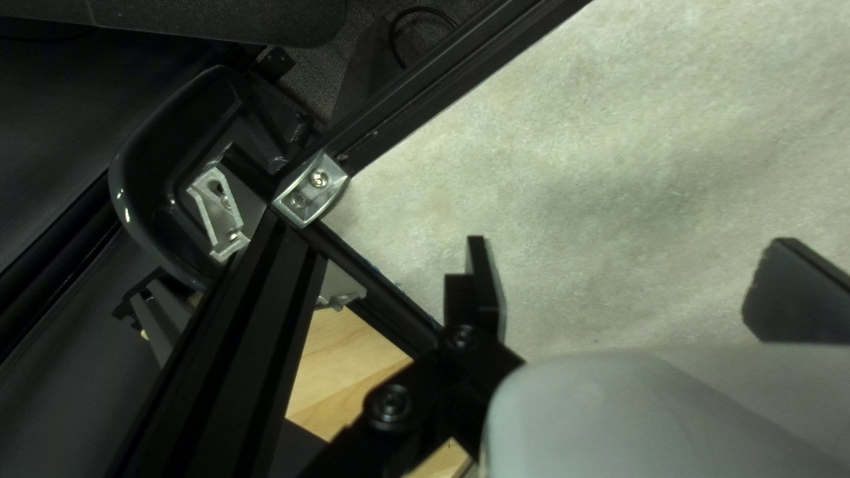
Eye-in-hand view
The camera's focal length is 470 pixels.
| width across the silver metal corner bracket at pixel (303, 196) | 0.9 inches |
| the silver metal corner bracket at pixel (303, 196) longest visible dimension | 1.4 inches |
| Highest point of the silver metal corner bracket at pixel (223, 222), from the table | 1.9 inches |
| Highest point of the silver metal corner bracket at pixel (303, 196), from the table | 0.7 inches |
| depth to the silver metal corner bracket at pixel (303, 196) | 8.9 inches |
